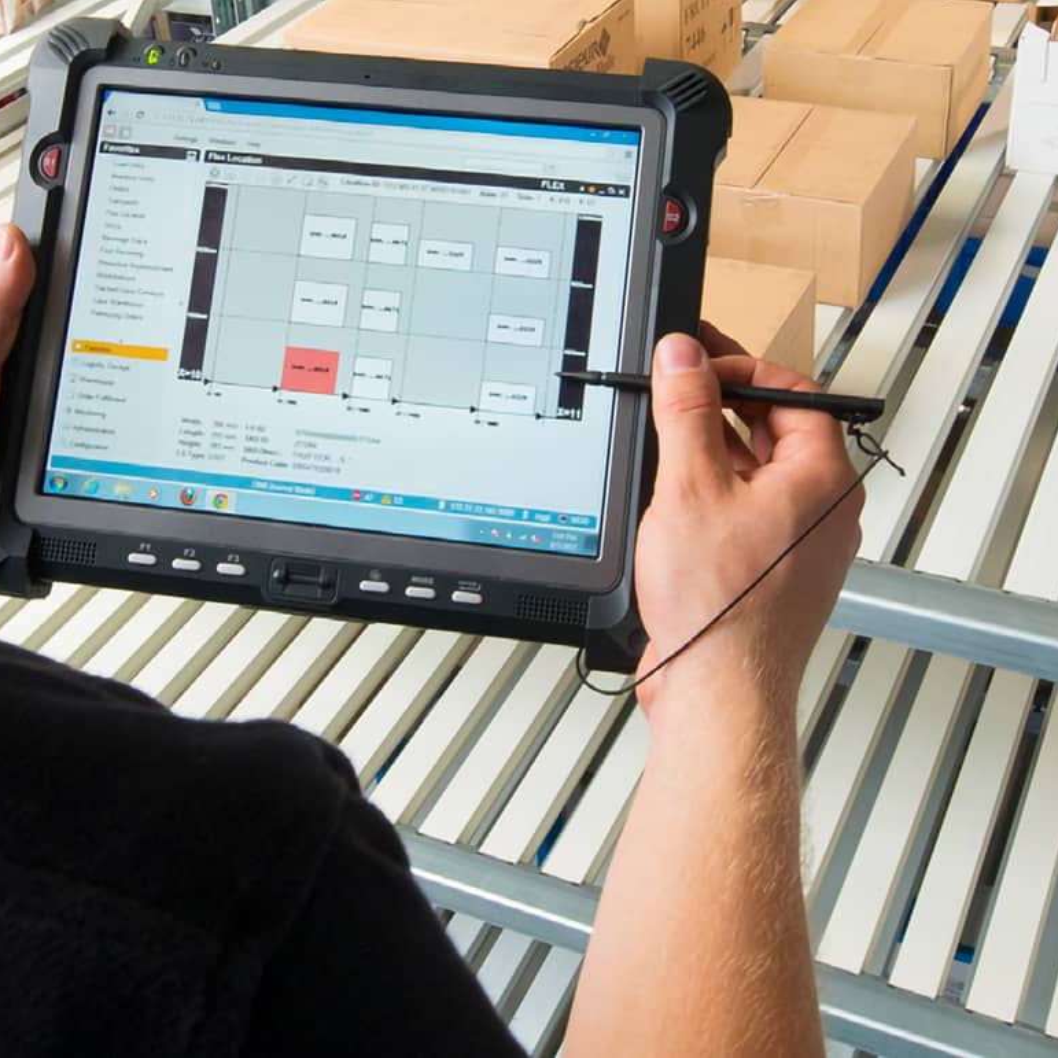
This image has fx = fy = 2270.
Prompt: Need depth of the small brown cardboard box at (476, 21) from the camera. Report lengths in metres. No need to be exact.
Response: approximately 2.1 meters

